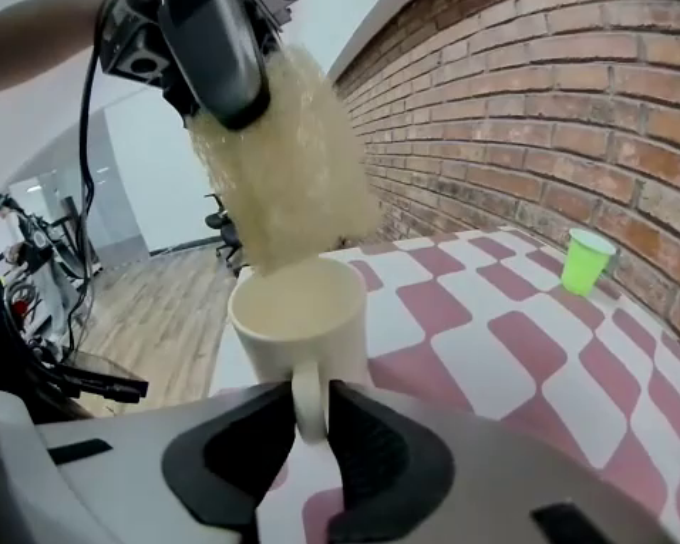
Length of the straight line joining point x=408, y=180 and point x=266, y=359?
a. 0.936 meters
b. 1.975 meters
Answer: a
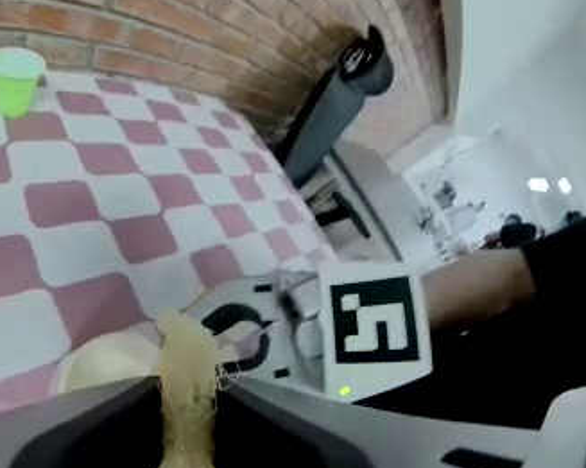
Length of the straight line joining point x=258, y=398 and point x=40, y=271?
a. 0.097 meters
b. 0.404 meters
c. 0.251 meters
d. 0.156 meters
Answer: c
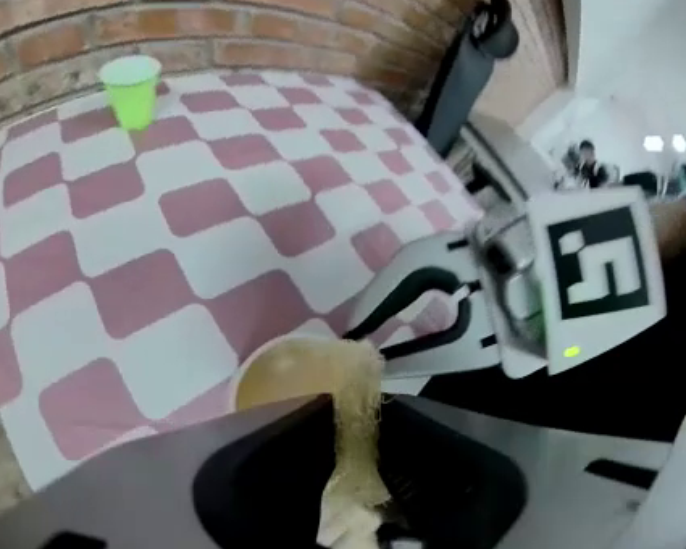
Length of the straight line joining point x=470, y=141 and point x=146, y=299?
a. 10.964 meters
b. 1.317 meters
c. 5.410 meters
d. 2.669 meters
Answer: b
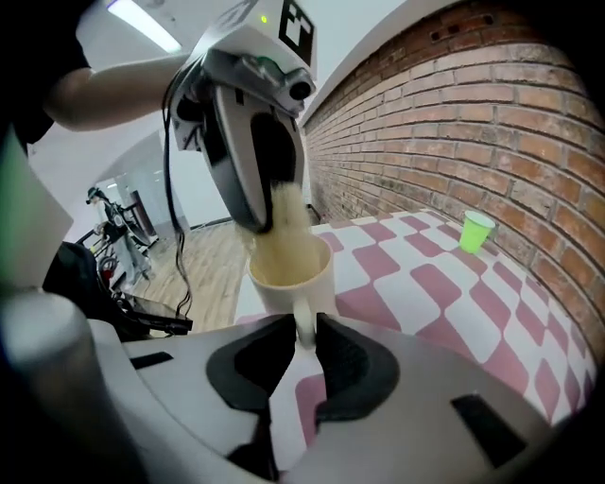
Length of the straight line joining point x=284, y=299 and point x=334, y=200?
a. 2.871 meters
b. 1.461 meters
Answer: b
